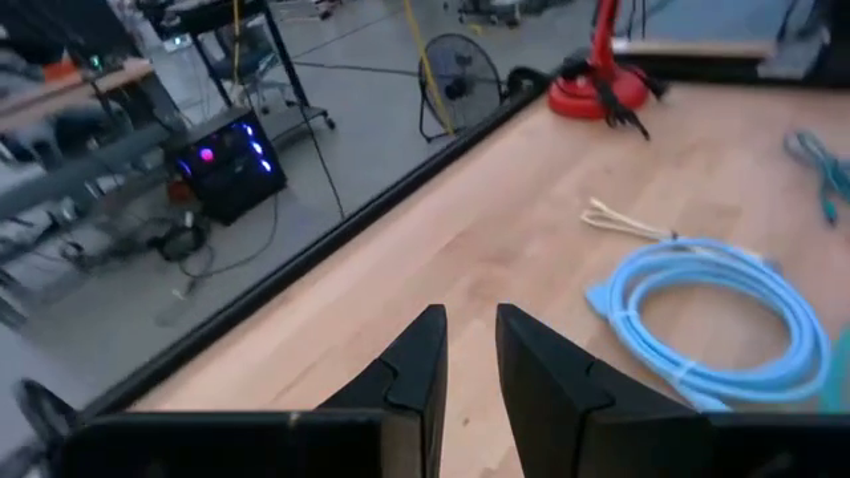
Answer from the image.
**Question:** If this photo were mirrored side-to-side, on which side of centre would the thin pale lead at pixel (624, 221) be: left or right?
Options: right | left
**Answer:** left

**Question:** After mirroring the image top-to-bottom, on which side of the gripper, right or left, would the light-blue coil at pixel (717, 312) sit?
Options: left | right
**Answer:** right

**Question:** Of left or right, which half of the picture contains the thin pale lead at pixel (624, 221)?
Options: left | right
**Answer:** right

